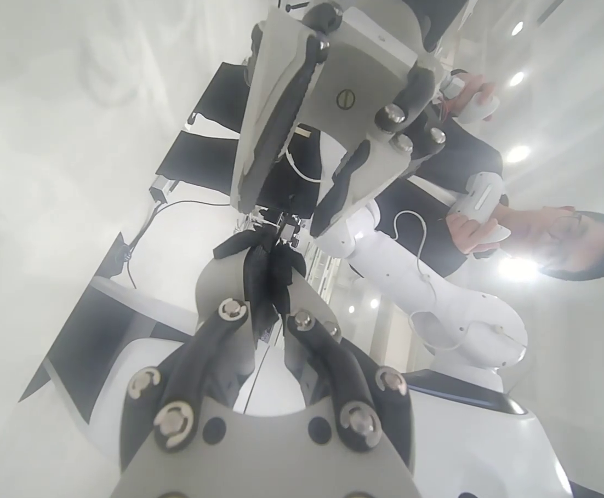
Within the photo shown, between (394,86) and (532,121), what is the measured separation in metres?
5.49

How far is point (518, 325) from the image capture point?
422 mm

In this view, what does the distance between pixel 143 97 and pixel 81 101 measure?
0.08m

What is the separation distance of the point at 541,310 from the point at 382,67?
4575 millimetres

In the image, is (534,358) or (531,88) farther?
(531,88)

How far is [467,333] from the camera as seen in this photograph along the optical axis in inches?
16.18

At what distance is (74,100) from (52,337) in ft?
0.76

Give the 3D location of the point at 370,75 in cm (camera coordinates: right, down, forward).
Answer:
(2.7, -7.1, 10.7)

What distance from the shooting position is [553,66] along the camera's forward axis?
399.6cm

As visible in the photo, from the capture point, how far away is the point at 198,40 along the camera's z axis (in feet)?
1.01

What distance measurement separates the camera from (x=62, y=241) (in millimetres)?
202

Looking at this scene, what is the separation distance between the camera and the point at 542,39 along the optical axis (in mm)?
4201

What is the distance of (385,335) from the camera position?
4088 millimetres

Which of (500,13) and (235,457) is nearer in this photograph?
(235,457)

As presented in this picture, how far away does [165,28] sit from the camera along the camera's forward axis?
0.25 metres

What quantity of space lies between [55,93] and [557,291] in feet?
15.33

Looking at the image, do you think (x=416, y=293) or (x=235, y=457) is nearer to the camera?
(x=235, y=457)

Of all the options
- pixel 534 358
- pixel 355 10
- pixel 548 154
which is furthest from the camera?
pixel 548 154

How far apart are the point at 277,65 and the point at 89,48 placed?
204 millimetres

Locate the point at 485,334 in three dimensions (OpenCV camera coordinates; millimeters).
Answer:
(276, 132, 409)

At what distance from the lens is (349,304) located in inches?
180.85

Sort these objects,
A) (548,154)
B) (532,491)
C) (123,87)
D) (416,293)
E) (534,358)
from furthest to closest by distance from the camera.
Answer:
(548,154), (534,358), (416,293), (532,491), (123,87)

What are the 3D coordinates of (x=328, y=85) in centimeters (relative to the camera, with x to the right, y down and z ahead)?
(1.0, -7.2, 11.3)
